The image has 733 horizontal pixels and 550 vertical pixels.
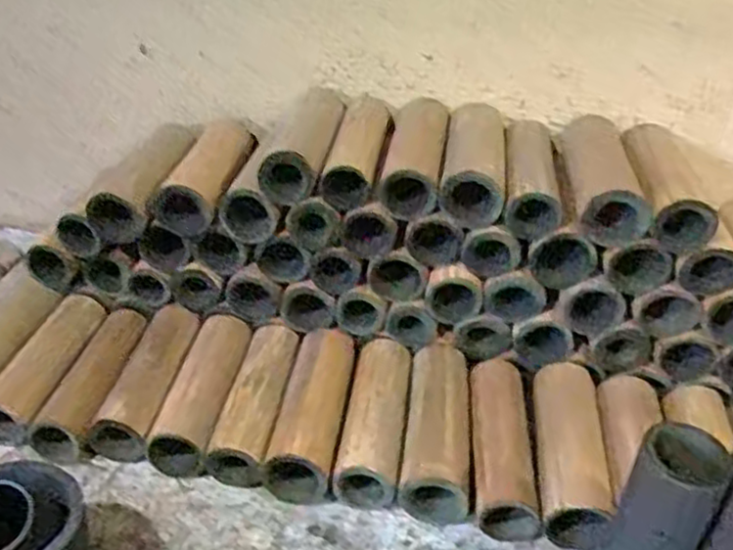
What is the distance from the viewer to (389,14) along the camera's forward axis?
2.577 feet

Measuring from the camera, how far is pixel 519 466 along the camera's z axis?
0.62m

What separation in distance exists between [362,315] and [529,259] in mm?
177

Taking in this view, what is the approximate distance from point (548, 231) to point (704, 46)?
0.26 metres

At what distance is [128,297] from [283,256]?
180 millimetres

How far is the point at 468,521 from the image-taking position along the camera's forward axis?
59.9 centimetres

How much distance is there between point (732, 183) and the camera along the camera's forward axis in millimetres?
776

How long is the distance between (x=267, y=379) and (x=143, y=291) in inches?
7.08

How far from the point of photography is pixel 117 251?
74.4 cm

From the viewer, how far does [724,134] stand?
29.80 inches

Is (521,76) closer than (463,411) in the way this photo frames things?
No

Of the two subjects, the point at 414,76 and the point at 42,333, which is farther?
the point at 414,76

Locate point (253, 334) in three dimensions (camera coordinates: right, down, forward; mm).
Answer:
(-116, 61, 737)

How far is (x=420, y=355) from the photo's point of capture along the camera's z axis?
0.73 m

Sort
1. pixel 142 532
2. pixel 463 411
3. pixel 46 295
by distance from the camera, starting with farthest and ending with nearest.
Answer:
pixel 46 295, pixel 463 411, pixel 142 532

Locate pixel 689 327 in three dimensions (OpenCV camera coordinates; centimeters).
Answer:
(29.5, 4.8, 68.2)

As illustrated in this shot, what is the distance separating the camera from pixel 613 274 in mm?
664

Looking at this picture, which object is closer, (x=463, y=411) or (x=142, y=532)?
(x=142, y=532)

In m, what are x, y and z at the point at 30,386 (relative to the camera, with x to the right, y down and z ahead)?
(-0.315, 0.104, 0.657)

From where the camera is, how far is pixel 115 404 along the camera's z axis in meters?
0.63

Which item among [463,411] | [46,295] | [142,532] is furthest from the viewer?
[46,295]

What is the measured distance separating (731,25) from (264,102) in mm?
477

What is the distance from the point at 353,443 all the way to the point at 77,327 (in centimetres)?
31.2
